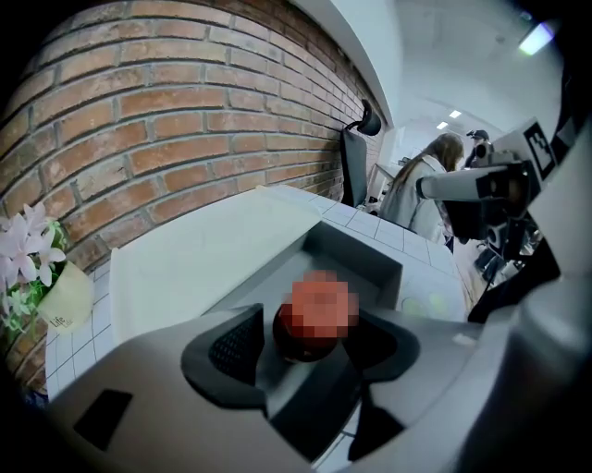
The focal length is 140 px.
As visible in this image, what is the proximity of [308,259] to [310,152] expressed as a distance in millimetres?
558

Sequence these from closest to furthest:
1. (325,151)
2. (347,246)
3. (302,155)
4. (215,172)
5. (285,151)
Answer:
(347,246), (215,172), (285,151), (302,155), (325,151)

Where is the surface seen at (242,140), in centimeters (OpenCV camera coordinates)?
(-15.1, -26.3, 32.8)

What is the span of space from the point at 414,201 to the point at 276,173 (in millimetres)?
661

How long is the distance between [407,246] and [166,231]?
42.9cm

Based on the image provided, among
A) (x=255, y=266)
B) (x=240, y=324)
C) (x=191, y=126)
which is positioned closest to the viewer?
(x=240, y=324)

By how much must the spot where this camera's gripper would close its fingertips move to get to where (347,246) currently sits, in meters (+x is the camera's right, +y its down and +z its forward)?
(0.061, -0.039, 0.077)

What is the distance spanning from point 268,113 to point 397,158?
4315 millimetres

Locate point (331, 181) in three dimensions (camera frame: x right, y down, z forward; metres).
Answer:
(0.228, -0.366, 0.888)

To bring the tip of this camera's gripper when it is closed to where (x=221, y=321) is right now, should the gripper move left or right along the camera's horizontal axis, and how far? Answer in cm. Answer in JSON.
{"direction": "left", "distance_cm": 5.4}

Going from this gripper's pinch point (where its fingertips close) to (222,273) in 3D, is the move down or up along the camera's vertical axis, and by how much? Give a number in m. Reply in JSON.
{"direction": "up", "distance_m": 0.021}

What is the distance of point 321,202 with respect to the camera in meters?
0.406

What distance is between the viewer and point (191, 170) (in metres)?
0.261

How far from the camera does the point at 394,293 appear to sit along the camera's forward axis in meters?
0.128

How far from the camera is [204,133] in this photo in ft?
0.801

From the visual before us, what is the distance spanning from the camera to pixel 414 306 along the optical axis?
15.9cm

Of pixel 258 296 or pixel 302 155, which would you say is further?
pixel 302 155

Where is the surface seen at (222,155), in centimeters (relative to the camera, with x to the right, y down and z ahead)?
(-19.3, -20.7, 30.6)

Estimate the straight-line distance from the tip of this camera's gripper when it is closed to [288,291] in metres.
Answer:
0.070

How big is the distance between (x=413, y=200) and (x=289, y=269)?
722mm

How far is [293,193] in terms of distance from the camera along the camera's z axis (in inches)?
17.67

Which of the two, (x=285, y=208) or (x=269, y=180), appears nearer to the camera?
(x=285, y=208)

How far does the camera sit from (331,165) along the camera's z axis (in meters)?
0.791

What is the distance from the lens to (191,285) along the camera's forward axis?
93 millimetres

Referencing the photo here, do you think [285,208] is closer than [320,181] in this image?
Yes

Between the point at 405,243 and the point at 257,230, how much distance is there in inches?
12.68

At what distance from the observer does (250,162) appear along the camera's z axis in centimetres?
37.9
